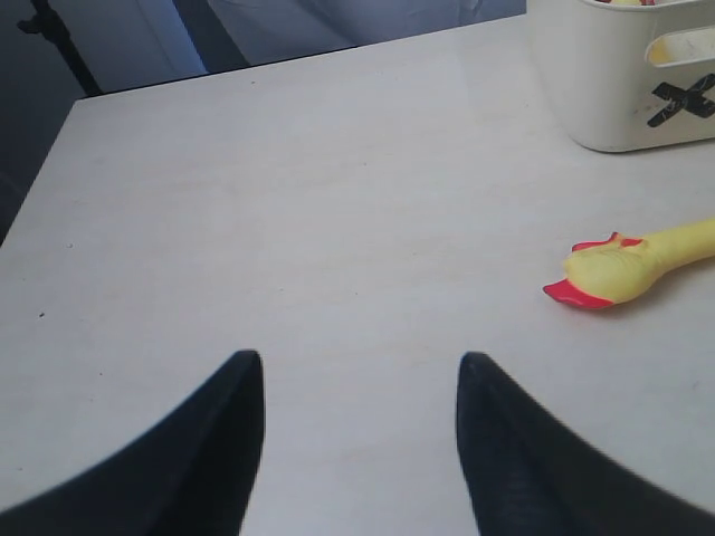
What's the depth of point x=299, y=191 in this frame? About 53.5 centimetres
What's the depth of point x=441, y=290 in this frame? About 43.1 centimetres
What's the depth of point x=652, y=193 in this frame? About 45.0 centimetres
